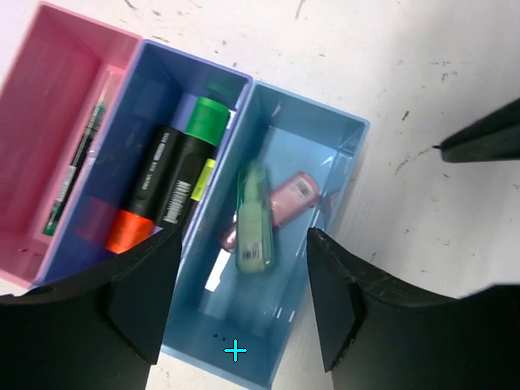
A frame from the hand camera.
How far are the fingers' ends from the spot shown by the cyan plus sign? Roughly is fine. 10 centimeters
